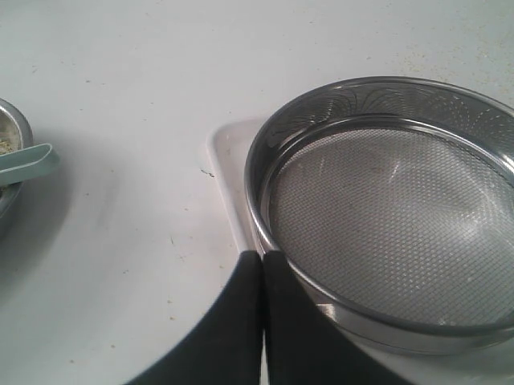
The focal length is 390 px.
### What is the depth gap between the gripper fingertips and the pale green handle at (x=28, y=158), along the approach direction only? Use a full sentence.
Measured along the approach axis, the fingertips are short of the pale green handle at (x=28, y=158) by 141 mm.

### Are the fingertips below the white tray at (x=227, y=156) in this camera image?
Yes.

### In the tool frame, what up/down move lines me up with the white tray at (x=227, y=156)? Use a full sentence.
The gripper's vertical error to the white tray at (x=227, y=156), expressed in its own frame, is 32 mm down.

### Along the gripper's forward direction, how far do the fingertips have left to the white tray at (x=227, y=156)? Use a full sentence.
The approach depth from the fingertips to the white tray at (x=227, y=156) is about 220 mm.

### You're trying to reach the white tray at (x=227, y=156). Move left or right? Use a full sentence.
Compared with the jaws, the white tray at (x=227, y=156) is off to the left.

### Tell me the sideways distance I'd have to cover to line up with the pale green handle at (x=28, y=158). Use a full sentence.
The left/right displacement of the pale green handle at (x=28, y=158) relative to the tool tip is 146 mm to the left.

